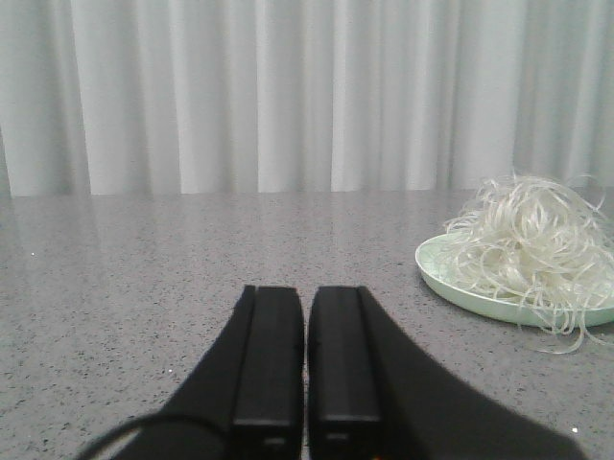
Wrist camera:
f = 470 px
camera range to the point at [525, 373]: 29.8 cm
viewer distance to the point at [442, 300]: 39.6 cm
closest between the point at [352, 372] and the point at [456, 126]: the point at [352, 372]
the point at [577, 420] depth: 25.6 cm
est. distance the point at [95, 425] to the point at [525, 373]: 25.6 cm
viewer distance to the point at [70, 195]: 82.8 cm
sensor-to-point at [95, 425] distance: 25.9 cm
